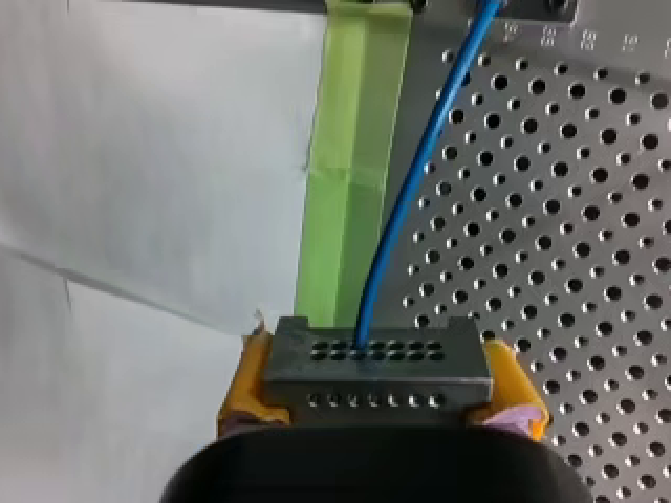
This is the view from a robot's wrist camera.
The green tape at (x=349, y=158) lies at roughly 14.9 inches from the camera.
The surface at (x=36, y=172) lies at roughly 18.9 inches from the camera.
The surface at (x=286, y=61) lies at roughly 15.1 inches from the camera.
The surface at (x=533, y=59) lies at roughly 13.0 inches from the camera.
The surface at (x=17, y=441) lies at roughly 21.5 inches from the camera.
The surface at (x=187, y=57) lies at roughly 16.1 inches from the camera.
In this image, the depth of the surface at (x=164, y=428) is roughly 18.7 inches.
